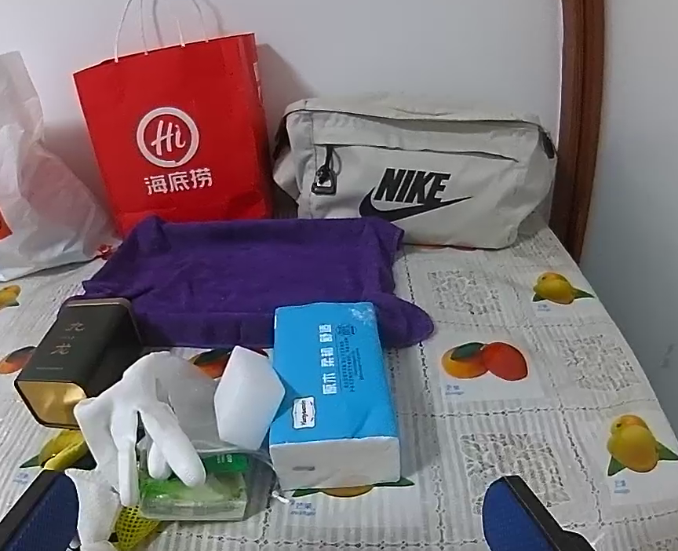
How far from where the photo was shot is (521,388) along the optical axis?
1.325 feet

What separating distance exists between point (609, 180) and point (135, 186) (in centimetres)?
71.1

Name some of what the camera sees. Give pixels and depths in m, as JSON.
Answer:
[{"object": "blue tissue pack", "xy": [332, 390], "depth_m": 0.332}, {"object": "purple towel", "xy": [254, 276], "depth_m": 0.569}, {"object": "red paper bag", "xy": [180, 135], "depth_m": 0.591}, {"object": "dark tin", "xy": [78, 369], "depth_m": 0.354}, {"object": "white sponge block", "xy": [248, 405], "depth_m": 0.311}, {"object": "green packet", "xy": [198, 490], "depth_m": 0.283}]

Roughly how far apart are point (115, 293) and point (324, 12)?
0.485 metres

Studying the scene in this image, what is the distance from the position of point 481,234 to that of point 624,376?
0.868 feet

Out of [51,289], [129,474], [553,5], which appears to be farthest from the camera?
[553,5]

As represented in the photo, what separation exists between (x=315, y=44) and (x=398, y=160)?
0.234 m

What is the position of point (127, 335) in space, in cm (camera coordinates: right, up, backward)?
(-20.3, -5.5, -43.1)

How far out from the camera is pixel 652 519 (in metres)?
0.276

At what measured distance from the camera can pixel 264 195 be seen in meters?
0.659

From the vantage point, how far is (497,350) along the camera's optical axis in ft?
1.467

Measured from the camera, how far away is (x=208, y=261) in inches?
23.77

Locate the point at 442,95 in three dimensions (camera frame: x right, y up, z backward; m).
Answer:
(0.165, 0.281, -0.705)

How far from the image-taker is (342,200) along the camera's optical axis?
0.610 m

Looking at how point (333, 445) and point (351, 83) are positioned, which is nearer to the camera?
point (333, 445)

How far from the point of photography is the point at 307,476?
31.7cm

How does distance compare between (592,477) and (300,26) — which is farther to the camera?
(300,26)

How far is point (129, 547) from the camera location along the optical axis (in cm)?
27.1
